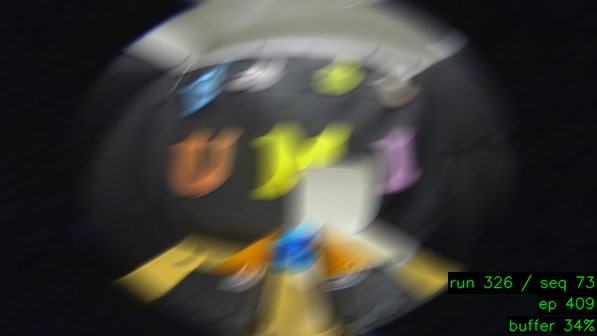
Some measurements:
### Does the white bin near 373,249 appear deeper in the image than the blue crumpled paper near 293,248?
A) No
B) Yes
B

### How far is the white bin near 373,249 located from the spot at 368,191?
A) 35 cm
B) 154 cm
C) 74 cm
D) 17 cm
D

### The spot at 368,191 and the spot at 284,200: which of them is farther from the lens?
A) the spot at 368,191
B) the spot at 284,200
B

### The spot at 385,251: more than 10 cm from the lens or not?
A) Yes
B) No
A

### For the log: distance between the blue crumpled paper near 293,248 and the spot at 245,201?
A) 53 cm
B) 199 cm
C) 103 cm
A

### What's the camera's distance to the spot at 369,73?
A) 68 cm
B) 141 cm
A

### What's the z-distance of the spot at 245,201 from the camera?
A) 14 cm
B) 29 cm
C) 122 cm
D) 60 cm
D

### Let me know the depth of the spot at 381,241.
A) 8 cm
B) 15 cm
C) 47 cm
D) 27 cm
D

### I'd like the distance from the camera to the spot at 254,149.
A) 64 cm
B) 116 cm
A

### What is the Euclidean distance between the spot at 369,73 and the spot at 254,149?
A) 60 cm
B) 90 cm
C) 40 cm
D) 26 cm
B

